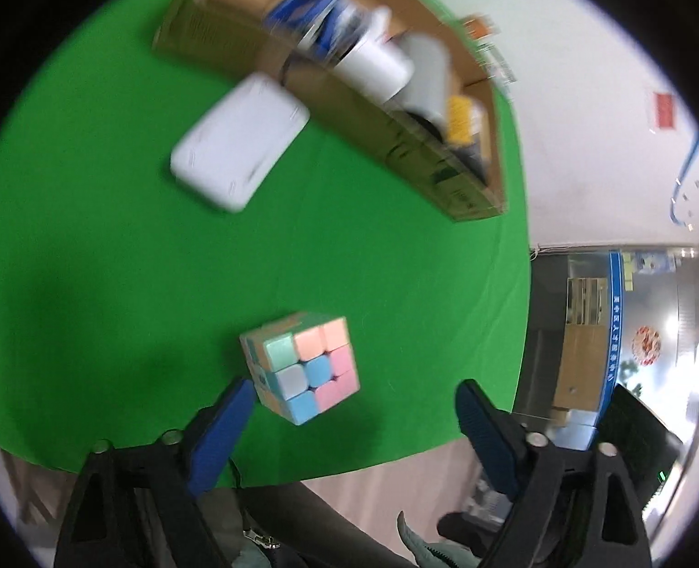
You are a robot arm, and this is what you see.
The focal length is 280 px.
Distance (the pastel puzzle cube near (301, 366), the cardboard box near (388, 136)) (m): 0.202
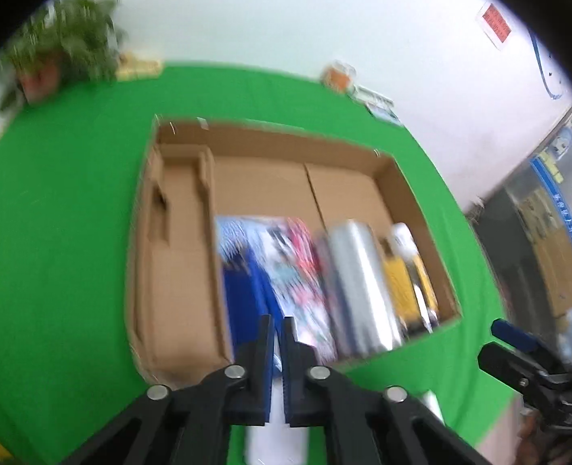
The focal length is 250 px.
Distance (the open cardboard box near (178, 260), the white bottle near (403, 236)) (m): 0.327
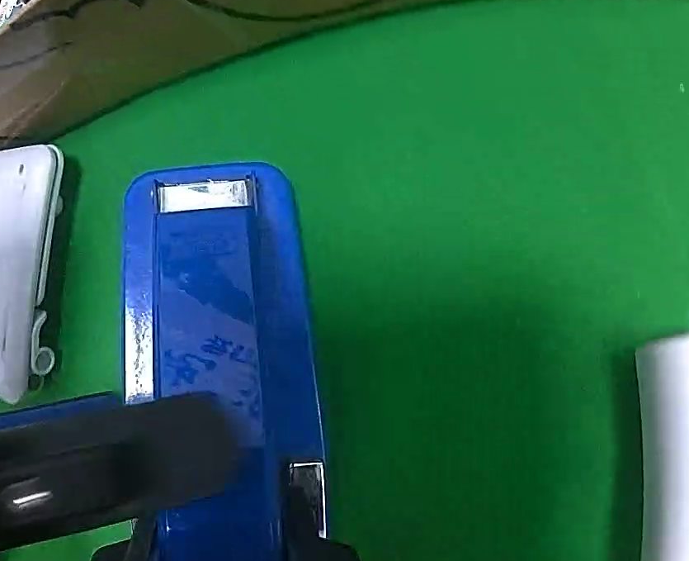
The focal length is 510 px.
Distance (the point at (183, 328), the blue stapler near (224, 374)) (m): 0.013
